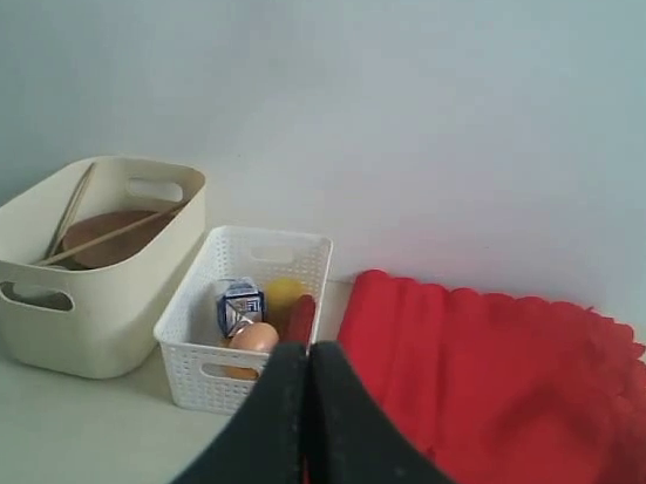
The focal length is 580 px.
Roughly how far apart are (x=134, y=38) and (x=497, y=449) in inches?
21.99

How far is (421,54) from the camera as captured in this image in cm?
58.2

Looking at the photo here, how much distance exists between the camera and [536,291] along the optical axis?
0.711m

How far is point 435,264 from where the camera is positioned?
718mm

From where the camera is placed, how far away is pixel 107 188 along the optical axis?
73.1 cm

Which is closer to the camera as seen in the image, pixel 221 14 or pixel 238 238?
pixel 221 14

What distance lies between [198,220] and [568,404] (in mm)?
430

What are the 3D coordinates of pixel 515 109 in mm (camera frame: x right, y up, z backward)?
(196, 135, -595)

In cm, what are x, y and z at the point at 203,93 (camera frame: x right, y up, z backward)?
(-13.7, 17.0, -65.3)

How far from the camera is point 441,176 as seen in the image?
652 millimetres

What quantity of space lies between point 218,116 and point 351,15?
192mm

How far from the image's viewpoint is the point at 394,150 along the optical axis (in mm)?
645

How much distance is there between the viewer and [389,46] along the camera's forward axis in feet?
1.915

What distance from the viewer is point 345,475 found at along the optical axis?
72 mm

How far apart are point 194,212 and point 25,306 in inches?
7.62

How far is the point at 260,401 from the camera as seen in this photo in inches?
3.59

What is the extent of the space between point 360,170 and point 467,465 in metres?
0.326

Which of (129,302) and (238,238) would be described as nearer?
(129,302)

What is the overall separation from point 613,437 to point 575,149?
0.279 m

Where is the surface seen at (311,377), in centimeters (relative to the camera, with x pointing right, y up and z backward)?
(-0.2, -2.3, -10.1)

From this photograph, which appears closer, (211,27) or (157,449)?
(157,449)
